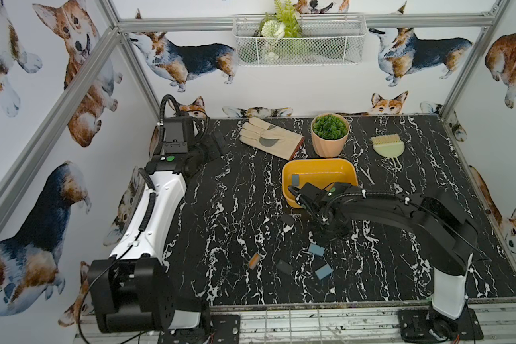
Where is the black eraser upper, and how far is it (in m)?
(285, 217), 0.960 m
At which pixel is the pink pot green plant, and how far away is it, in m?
(330, 132), 1.043 m
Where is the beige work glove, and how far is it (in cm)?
(257, 133), 117.4 cm
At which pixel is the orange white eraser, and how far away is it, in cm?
(254, 260), 86.5 cm
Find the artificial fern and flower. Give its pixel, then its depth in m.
(281, 27), 0.829 m
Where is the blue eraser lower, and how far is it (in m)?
(325, 270), 0.849 m
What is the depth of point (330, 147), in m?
1.05
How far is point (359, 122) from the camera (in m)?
1.24
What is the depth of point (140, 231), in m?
0.46
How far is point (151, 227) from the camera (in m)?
0.47
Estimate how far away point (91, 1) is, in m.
0.85
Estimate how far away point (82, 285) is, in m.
0.78
